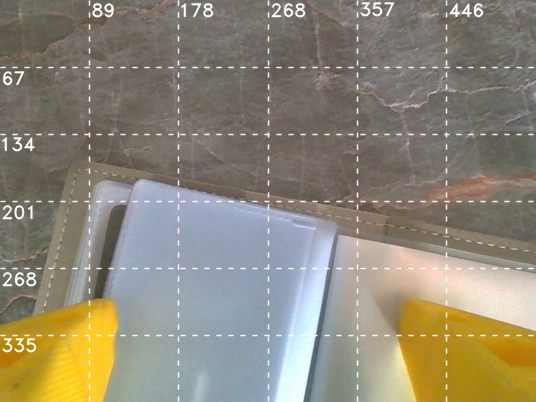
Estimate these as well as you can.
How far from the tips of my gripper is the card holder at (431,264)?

roughly 51 mm

